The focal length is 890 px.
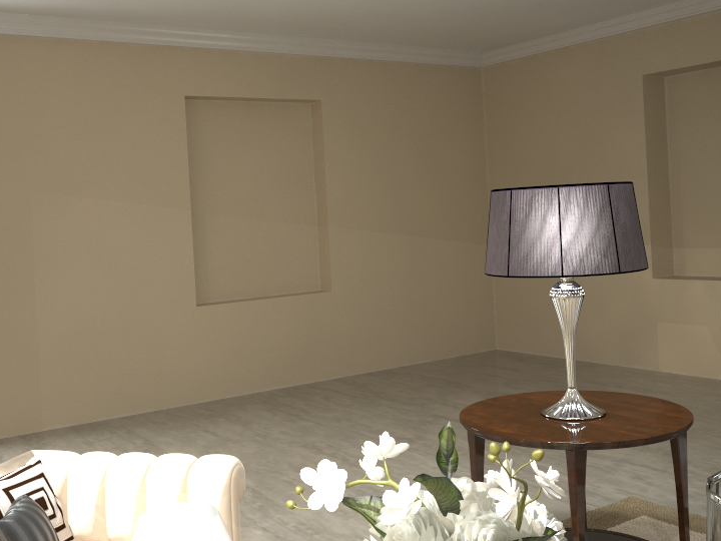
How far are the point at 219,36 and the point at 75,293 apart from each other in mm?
1864

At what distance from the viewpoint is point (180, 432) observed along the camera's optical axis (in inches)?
192

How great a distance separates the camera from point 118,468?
7.42ft

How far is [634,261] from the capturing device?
250cm

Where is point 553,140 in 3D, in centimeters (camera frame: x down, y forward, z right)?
(-95, 646, 140)

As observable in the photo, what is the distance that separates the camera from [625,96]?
5.92 meters

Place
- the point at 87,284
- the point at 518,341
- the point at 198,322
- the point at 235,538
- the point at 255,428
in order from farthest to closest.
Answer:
1. the point at 518,341
2. the point at 198,322
3. the point at 87,284
4. the point at 255,428
5. the point at 235,538

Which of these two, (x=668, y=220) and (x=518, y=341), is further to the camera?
(x=518, y=341)

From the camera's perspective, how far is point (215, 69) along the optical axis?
18.5ft

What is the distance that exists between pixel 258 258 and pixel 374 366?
1169 millimetres

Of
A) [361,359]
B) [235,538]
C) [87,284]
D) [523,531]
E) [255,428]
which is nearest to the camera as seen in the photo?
[523,531]

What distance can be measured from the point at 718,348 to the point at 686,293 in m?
0.39

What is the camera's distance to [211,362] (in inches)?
224

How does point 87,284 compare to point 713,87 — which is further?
point 713,87

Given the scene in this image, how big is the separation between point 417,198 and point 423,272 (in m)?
0.55

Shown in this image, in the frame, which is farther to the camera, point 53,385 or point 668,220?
point 668,220

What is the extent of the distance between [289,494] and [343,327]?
8.60 feet

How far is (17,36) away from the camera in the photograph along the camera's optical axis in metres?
4.92

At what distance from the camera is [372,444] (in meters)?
1.39

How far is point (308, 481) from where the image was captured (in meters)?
1.41

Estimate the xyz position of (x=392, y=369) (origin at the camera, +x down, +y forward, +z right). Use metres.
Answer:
(0.71, 6.49, 0.23)

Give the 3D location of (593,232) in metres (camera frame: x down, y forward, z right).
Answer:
(-0.10, 2.45, 0.64)

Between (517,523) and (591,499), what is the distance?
2.32 m
